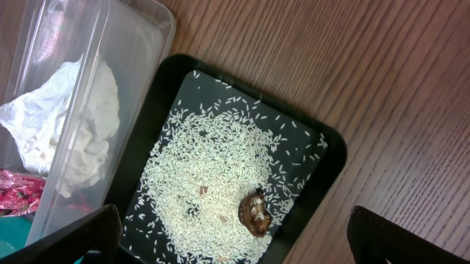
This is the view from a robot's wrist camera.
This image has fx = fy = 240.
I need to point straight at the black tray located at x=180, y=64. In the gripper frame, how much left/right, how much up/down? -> left by 54 mm, up by 33 mm
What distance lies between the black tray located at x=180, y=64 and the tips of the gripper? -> 184 mm
